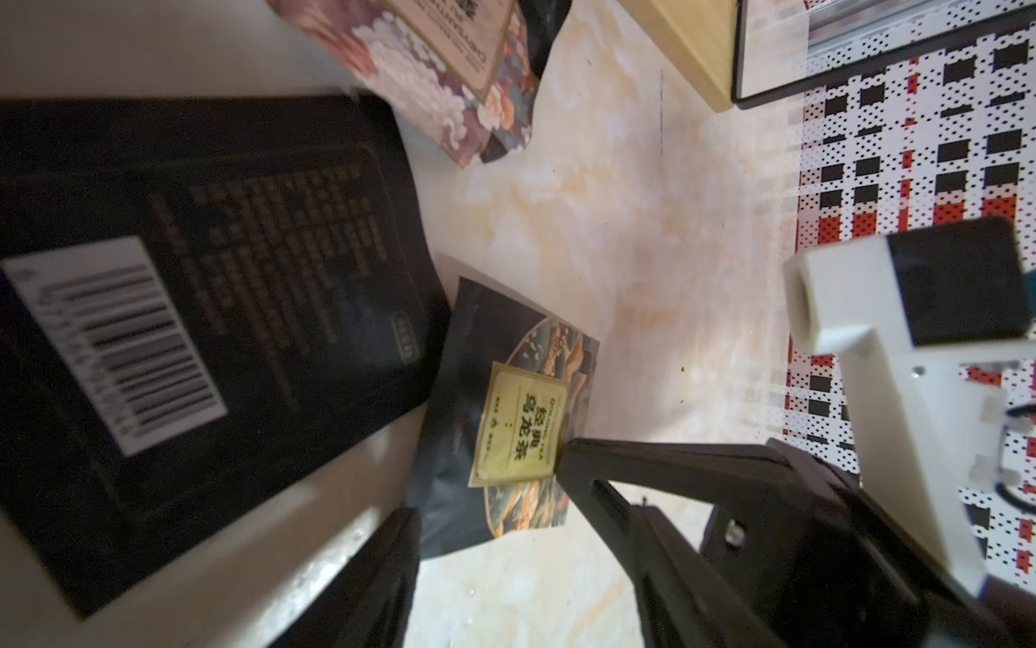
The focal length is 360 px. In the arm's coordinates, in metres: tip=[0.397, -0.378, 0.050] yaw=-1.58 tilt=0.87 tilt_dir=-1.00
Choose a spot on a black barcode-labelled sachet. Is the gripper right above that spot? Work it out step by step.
Black barcode-labelled sachet: pixel (91, 291)
Spot straight below the gripper: (454, 484)
Offset right in the picture ≈ -0.075 m
Offset up in the picture ≈ 0.056 m
Picture right, in the arm's axes = (cos(yaw), sin(yaw)) = (cos(-1.58), sin(-1.58)) = (-0.009, -1.000)
Picture up, in the arm's axes = (-sin(yaw), cos(yaw)) = (1.000, -0.009)
Move = offset right × picture right + offset up × picture up = -0.075 × (-0.009, -1.000) + 0.056 × (1.000, -0.009) = (0.057, 0.074) m
New position = tip + move = (0.397, -0.378) + (0.057, 0.074) = (0.454, -0.304) m
Distance to move = √(0.057² + 0.074²) = 0.093 m
Lined up (within 0.02 m)? 0.093 ≥ 0.02, so no
